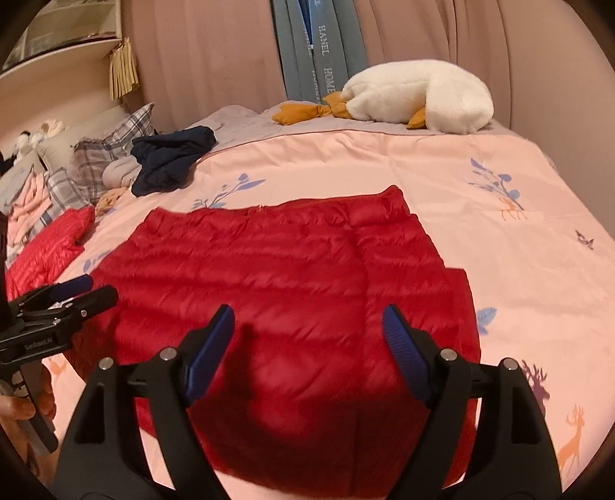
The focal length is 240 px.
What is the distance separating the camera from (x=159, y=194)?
0.604 metres

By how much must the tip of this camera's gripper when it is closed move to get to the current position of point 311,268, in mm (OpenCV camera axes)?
(1, -20, 32)

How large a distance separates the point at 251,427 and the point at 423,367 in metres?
0.089

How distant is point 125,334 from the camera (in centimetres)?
13.1

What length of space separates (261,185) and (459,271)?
425mm

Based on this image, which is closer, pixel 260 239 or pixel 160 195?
pixel 260 239

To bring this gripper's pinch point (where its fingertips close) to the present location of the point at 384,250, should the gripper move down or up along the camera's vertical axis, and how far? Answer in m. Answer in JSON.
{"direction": "up", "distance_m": 0.032}

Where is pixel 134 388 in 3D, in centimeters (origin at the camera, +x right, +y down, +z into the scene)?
(-6.1, 5.0, 5.4)

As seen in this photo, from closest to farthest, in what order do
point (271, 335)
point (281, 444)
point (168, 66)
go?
point (281, 444), point (271, 335), point (168, 66)

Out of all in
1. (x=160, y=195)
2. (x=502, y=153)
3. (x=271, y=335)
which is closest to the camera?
(x=271, y=335)

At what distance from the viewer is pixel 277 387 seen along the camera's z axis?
10.7cm

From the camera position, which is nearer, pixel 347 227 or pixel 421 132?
pixel 347 227

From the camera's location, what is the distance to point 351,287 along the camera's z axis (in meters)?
0.150

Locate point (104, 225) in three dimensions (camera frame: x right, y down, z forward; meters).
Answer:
(-0.606, -0.057, 0.509)

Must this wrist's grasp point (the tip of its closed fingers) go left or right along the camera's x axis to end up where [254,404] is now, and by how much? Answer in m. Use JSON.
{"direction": "left", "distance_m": 0.029}

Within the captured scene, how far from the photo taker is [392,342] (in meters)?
0.100

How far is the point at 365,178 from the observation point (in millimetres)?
440

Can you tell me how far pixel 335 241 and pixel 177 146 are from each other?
648 millimetres

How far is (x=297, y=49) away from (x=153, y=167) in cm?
93.2

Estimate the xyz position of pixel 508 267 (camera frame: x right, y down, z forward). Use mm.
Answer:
(239, 27, 206)

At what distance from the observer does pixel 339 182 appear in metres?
0.441

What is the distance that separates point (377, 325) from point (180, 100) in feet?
5.371

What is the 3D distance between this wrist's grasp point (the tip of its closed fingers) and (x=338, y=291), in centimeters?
2.7

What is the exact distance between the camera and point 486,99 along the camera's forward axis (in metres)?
0.425

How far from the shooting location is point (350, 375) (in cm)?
11.1

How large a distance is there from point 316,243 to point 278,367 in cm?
10.3

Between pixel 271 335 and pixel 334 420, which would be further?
pixel 271 335
